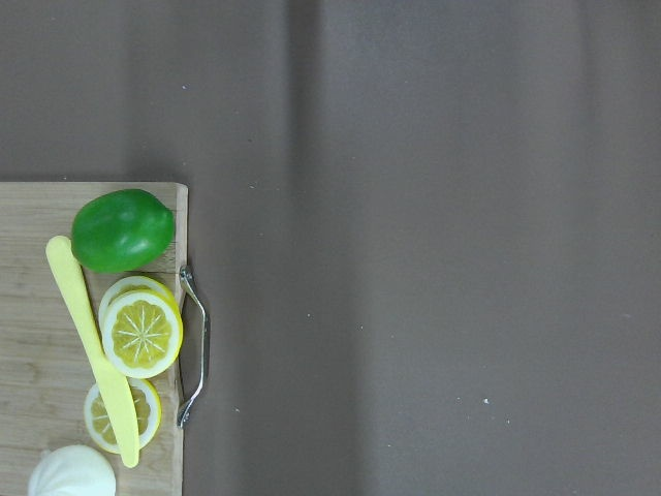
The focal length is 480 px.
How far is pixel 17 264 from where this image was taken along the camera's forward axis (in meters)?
0.359

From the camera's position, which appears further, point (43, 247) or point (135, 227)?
point (43, 247)

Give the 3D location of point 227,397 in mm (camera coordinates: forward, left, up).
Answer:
(352, 77, -111)

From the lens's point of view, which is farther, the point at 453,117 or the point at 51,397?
the point at 51,397

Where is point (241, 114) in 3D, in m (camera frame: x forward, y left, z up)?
(0.351, 0.067, 0.097)

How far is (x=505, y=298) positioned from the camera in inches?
12.83

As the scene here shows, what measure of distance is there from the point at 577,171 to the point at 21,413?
17.25 inches

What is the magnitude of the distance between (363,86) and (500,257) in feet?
0.504

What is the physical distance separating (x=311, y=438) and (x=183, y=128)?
247 millimetres

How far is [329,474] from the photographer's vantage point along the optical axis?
34.2 centimetres

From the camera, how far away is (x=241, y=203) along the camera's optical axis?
1.152 feet

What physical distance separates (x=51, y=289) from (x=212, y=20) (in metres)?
0.233

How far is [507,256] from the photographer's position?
326 millimetres

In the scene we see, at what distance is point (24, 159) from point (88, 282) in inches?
4.63

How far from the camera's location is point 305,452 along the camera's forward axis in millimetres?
345

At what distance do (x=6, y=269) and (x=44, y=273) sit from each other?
1.27 inches

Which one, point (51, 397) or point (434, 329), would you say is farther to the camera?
point (51, 397)

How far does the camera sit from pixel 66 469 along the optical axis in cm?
32.4

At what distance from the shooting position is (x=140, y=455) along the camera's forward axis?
0.345m

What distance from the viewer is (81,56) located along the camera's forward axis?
0.369 m

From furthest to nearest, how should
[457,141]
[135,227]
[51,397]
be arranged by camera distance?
[51,397] → [457,141] → [135,227]

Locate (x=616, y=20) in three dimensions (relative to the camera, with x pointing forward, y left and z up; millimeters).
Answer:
(316, -189, 151)

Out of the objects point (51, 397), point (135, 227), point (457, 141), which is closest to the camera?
point (135, 227)
